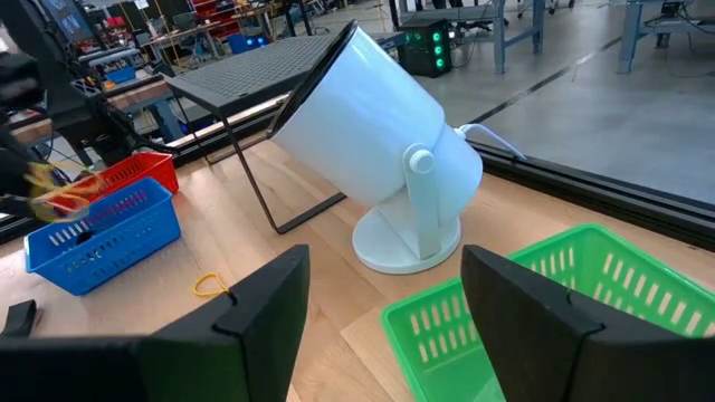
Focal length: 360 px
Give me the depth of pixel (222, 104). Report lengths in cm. 33.1 centimeters.
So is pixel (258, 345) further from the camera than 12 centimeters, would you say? Nope.
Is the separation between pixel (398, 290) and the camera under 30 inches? Yep.
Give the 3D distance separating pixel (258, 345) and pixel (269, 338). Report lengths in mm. 6 millimeters.
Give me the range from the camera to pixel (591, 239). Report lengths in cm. 23.1 centimeters.
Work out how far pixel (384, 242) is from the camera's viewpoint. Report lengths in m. 0.338 meters.
